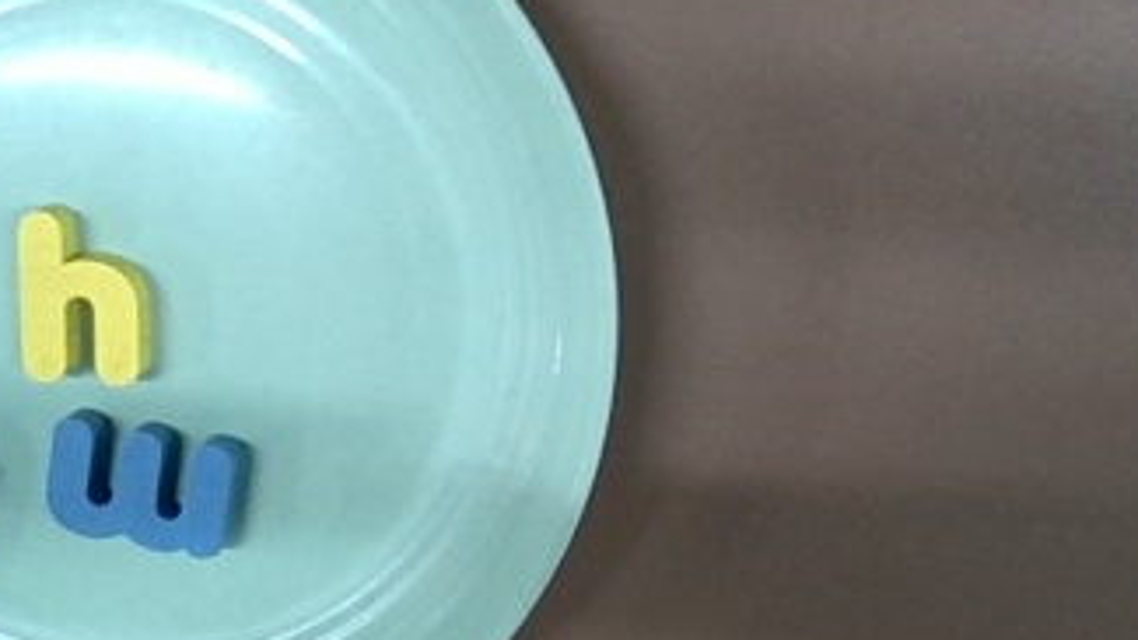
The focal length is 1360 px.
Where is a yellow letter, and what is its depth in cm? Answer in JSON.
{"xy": [61, 281], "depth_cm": 26.0}
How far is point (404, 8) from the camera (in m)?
0.248
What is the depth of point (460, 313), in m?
0.263
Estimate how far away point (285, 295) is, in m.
0.266
